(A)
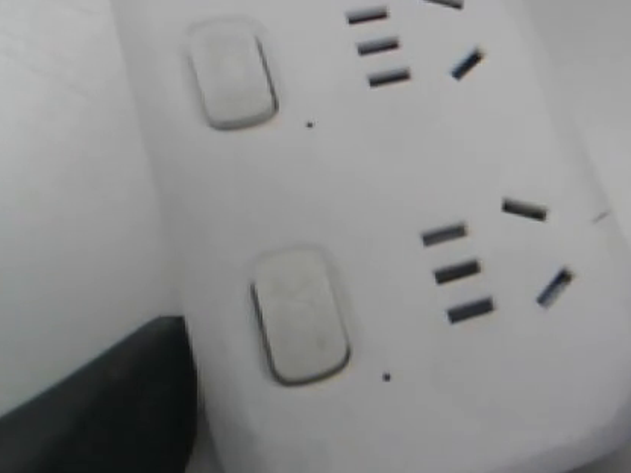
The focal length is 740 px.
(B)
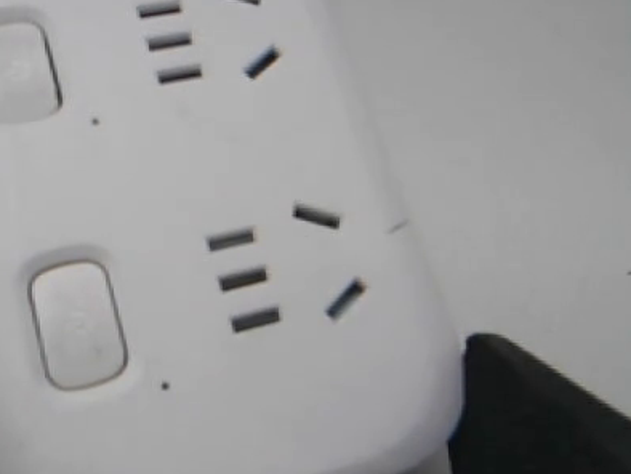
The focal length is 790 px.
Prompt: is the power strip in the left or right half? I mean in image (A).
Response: Right.

